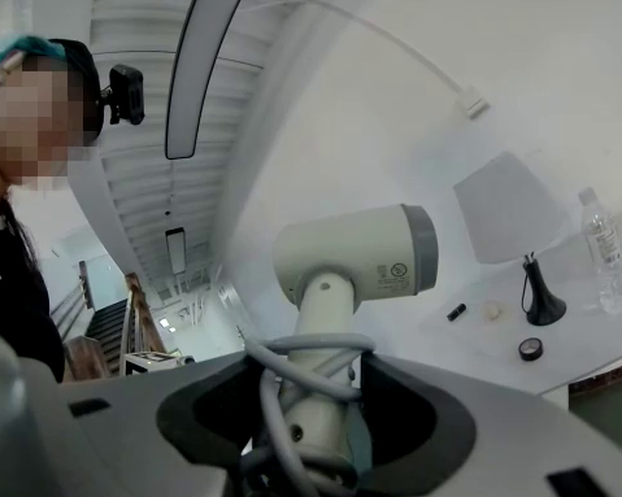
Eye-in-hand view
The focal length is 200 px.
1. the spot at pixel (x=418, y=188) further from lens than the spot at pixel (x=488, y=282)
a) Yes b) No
a
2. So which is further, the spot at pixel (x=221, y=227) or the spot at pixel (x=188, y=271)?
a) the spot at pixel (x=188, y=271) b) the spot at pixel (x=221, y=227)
a
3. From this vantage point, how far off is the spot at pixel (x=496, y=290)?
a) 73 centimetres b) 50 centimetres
b
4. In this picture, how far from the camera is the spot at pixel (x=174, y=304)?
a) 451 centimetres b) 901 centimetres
a
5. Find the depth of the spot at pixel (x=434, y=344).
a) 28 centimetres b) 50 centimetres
b
